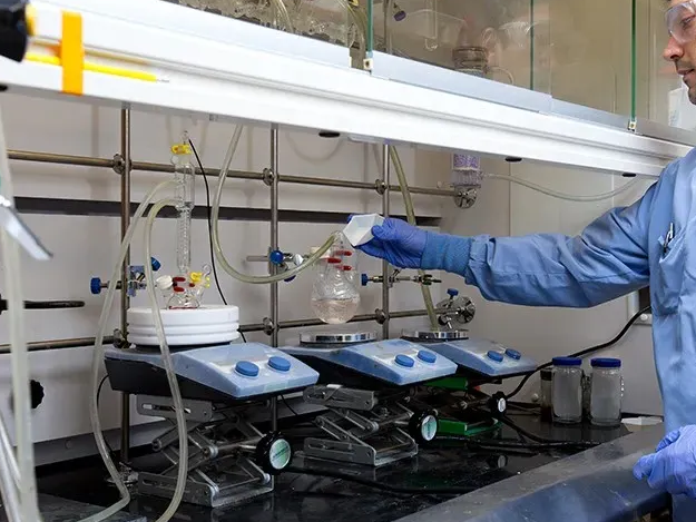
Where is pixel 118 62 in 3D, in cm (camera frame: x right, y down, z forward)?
(-21, -18, 82)

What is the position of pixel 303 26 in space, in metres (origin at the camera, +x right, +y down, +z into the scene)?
(-0.06, -0.31, 1.17)

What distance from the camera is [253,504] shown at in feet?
4.66

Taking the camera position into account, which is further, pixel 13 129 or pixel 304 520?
pixel 13 129

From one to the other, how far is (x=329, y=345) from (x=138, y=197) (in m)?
0.50

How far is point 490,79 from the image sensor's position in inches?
54.6

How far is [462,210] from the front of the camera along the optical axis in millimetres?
2493

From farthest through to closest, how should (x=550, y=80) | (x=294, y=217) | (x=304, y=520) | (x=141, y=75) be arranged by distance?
(x=294, y=217) > (x=550, y=80) > (x=304, y=520) > (x=141, y=75)

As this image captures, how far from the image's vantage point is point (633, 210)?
5.35ft

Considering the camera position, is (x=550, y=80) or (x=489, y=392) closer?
(x=550, y=80)

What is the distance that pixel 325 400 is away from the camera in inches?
65.9

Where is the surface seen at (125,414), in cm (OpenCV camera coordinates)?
(-41, 28, 168)

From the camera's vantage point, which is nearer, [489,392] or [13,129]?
[13,129]

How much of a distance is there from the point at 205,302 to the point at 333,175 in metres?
0.50

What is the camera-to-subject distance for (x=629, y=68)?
1.78m

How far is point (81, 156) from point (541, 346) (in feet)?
4.16

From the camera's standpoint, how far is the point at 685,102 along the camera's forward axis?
6.22ft

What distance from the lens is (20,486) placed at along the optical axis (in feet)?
2.12

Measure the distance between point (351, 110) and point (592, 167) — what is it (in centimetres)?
66

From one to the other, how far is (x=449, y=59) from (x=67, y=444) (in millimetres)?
1046

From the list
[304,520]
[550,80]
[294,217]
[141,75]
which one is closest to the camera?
[141,75]

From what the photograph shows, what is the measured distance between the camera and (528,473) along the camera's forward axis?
1493mm

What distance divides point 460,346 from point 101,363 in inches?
28.4
